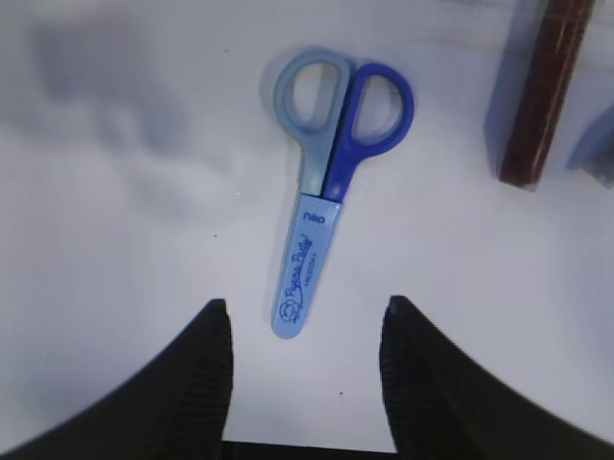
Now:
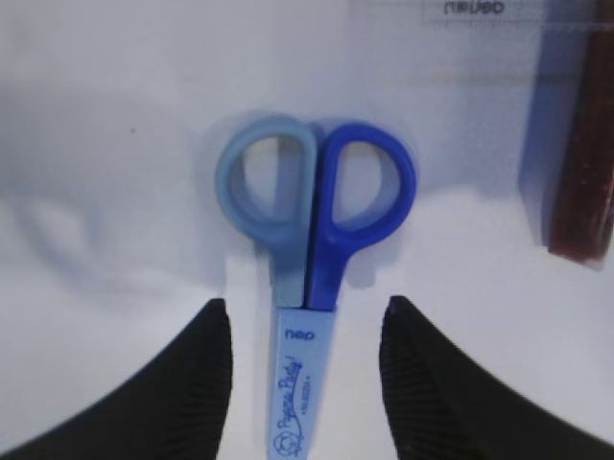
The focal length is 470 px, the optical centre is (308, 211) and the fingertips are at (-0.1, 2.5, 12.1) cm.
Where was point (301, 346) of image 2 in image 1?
[314, 227]
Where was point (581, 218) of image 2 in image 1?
[523, 153]
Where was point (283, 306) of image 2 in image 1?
[306, 193]
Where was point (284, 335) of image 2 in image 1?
[303, 217]
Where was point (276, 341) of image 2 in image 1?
[296, 221]
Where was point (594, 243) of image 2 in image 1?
[531, 171]
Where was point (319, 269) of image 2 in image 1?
[336, 169]
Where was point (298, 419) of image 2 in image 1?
[302, 289]
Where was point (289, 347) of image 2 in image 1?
[305, 227]
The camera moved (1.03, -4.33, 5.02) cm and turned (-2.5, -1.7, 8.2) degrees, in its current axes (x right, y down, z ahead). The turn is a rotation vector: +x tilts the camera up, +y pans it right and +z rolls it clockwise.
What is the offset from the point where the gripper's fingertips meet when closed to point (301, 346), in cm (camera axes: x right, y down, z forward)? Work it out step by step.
In image 1: (314, 227)
Lens distortion: small
With the camera's turn undone = (314, 227) rotated by (2.5, 1.7, -8.2) degrees = (329, 205)
Disparity in y = 205 − 346 = -141 px
Pixels from centre = 205 − 211 = -6 px
Depth = (focal length × move down − pixels from centre × move ahead) / disparity = (470 × (-4.33) − (-6) × 5.02) / (-141) = (-2035.1 − (-30.12)) / (-141) = -2004.98 / (-141) = 14.2 cm
Right of the camera = (x − centre x) × depth / focal length = (301 − 308) × 14.2 / 470 = -0.2 cm
Down from the camera = (y − centre y) × depth / focal length = (346 − 211) × 14.2 / 470 = 4.1 cm
From the fingertips = (right, down, depth) − fingertips = (-0.2, 4.1, 14.2) − (-0.1, 2.5, 12.1) = (-0.1, 1.6, 2.1) cm
Between the fingers? no
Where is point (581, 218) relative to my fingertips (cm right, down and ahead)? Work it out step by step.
In image 1: (523, 153)
Lens distortion: small
With the camera's turn undone = (523, 153) rotated by (2.5, 1.7, -8.2) degrees = (530, 99)
Disparity in y = 99 − 218 = -119 px
Pixels from centre = 99 − 211 = -112 px
Depth = (focal length × move down − pixels from centre × move ahead) / disparity = (470 × (-4.33) − (-112) × 5.02) / (-119) = (-2035.1 − (-562.24)) / (-119) = -1472.86 / (-119) = 12.4 cm
Right of the camera = (x − centre x) × depth / focal length = (581 − 308) × 12.4 / 470 = 7.2 cm
Down from the camera = (y − centre y) × depth / focal length = (218 − 211) × 12.4 / 470 = 0.2 cm
From the fingertips = (right, down, depth) − fingertips = (7.2, 0.2, 12.4) − (-0.1, 2.5, 12.1) = (7.3, -2.3, 0.3) cm
Between the fingers? no
